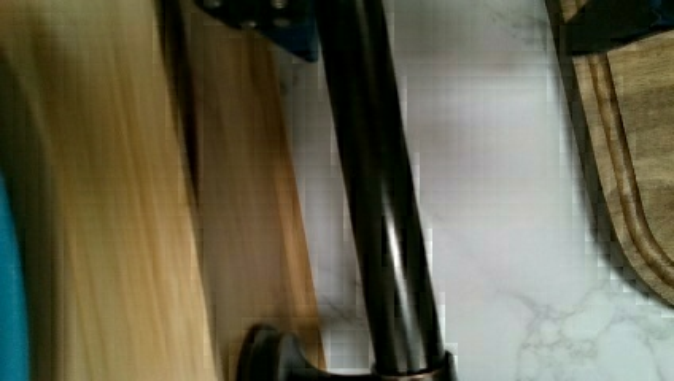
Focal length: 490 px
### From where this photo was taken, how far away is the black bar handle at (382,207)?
14.4 centimeters

